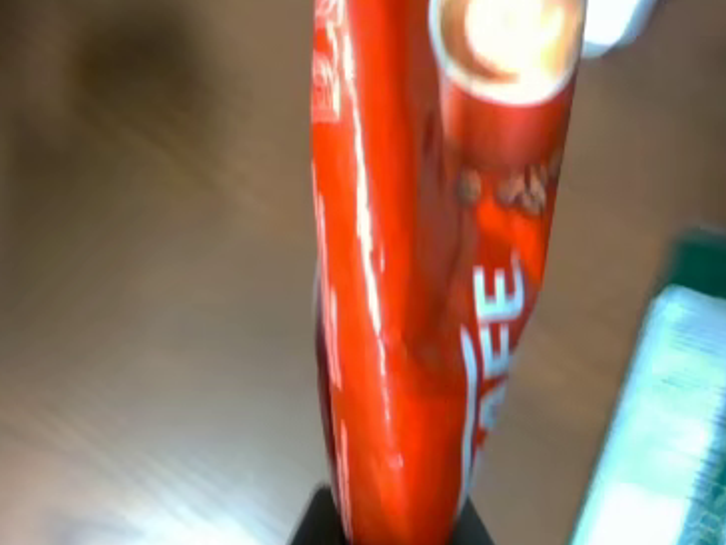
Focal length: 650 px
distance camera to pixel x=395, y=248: 6.8 centimeters
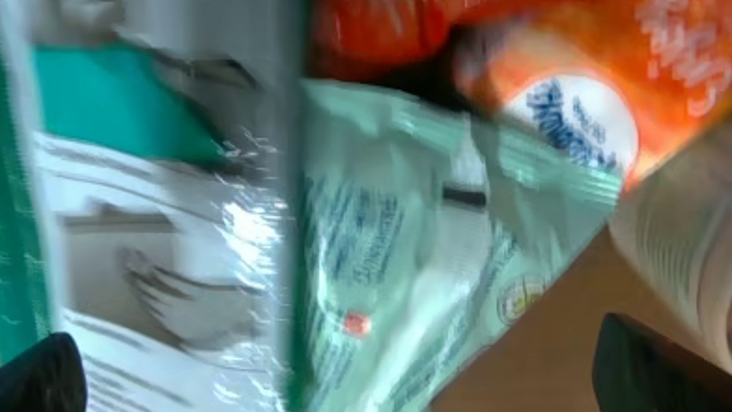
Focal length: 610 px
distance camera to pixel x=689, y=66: 13.9 centimeters
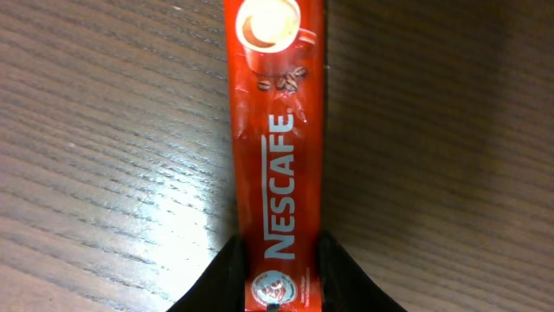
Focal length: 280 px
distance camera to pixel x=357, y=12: 9.1 centimeters
